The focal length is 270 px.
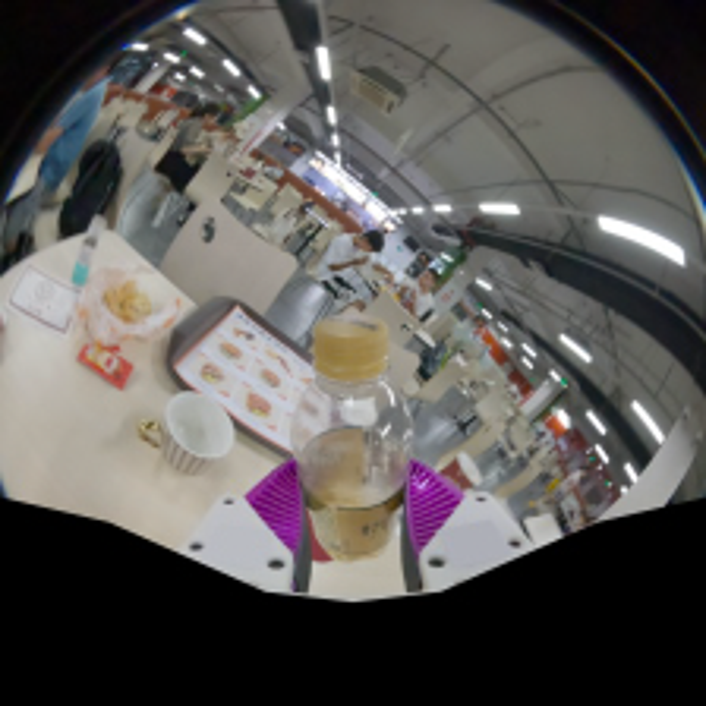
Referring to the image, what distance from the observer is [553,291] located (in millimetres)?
4408

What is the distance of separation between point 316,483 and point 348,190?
7.58 m

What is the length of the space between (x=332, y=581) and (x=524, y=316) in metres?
7.98

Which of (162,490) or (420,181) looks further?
(420,181)

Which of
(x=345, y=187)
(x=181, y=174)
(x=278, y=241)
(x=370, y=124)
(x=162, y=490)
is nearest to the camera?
(x=162, y=490)

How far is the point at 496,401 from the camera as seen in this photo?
3.33 m

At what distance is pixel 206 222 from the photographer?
59.2cm

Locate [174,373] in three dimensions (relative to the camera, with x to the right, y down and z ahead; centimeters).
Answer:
(-24.2, 3.0, 31.3)

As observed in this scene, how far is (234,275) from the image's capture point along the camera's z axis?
665 millimetres

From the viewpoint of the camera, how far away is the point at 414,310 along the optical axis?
2727 mm

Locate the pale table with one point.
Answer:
(80, 411)

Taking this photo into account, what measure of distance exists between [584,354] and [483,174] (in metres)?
3.83

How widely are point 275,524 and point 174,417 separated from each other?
8.83 inches

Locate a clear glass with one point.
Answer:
[354,341]

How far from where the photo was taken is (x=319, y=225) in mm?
3929

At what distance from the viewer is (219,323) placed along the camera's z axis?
1.558 feet

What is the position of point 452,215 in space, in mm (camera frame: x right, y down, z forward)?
(2503, -3484, 6148)

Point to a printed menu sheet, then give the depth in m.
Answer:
(260, 373), 0.460 m

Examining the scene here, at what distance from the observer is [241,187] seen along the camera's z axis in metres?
2.99

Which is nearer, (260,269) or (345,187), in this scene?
(260,269)

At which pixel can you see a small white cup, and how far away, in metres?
[200,423], 0.263 metres

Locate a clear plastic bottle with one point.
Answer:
[351,480]
